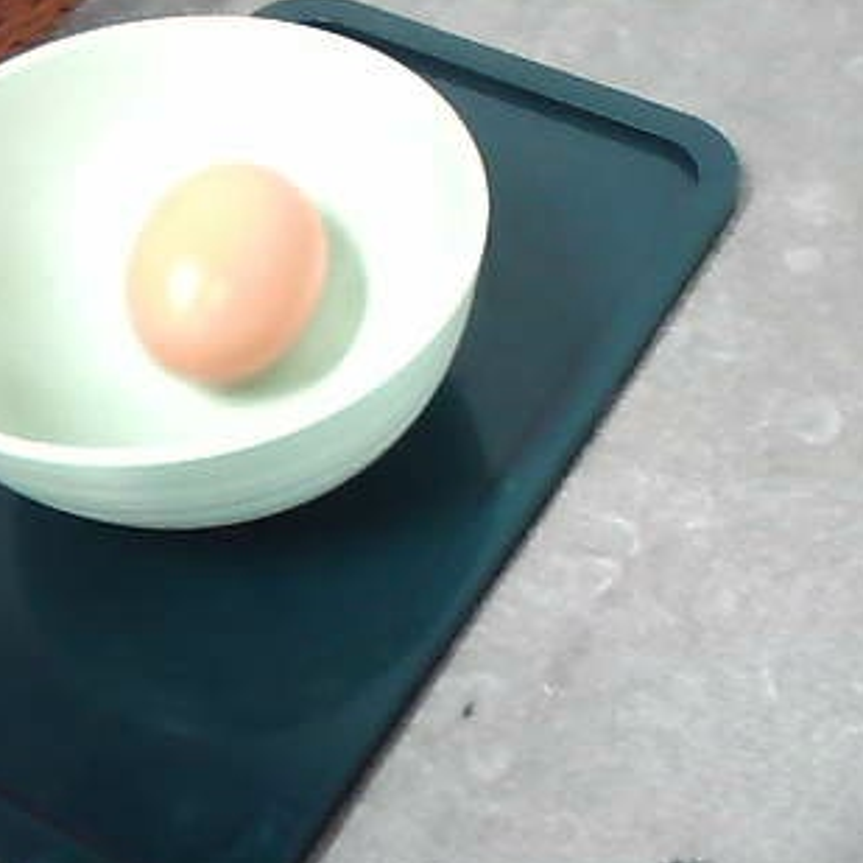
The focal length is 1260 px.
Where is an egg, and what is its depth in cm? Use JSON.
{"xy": [233, 249], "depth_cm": 28.3}
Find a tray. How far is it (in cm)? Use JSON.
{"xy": [127, 716], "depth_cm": 27.0}
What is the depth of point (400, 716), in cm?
27.3
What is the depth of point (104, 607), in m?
0.28
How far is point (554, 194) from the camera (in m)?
0.35
